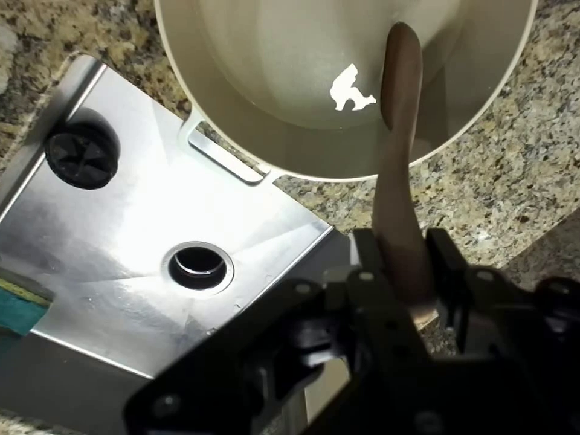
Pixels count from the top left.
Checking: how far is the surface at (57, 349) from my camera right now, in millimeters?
approx. 780 mm
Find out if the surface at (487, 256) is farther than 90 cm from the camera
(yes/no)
no
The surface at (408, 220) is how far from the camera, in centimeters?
approx. 16.5 cm
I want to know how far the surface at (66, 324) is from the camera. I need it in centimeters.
approx. 77.5 cm
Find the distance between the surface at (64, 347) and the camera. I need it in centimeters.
approx. 79.1 cm
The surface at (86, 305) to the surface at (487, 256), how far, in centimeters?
approx. 62.8 cm
